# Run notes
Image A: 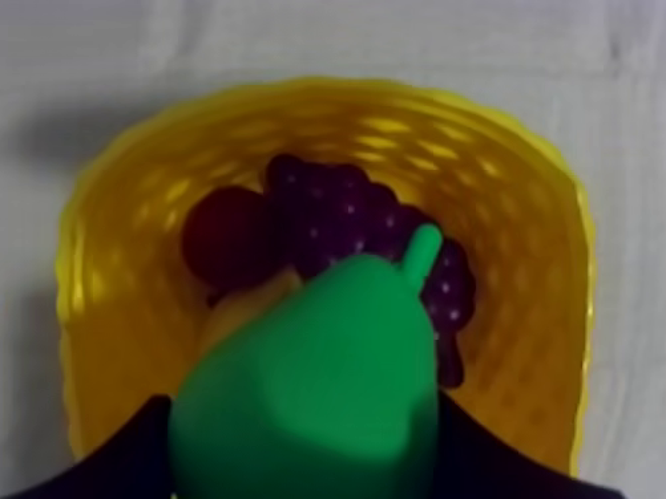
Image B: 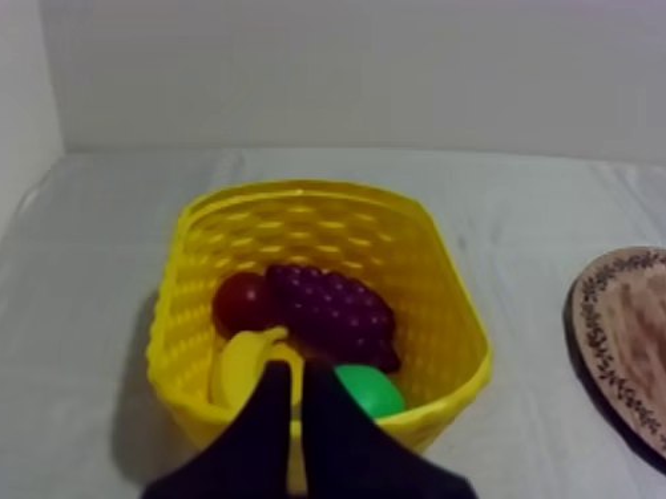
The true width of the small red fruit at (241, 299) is 4.6 cm.
